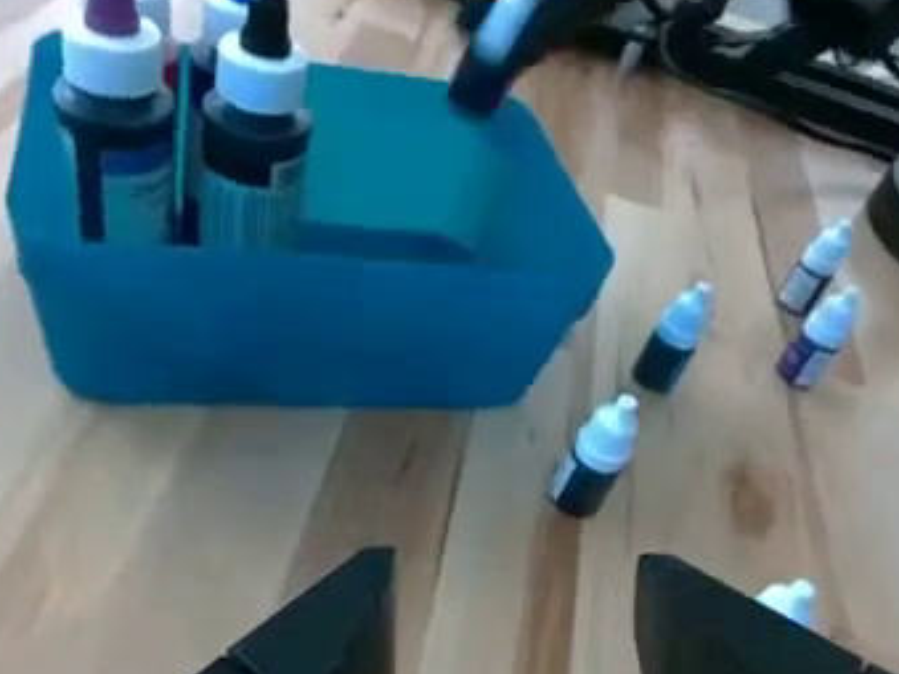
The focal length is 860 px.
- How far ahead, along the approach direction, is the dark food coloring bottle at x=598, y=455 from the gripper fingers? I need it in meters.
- 0.162 meters
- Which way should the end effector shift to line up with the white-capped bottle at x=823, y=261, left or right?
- right
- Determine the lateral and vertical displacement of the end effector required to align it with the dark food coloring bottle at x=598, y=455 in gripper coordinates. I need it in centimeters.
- right: 3.5 centimeters, down: 4.2 centimeters
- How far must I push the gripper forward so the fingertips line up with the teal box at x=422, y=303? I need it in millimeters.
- 172 millimeters
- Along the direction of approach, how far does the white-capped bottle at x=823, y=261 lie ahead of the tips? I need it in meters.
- 0.316 meters
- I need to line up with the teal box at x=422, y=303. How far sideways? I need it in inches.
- left: 0.8 inches
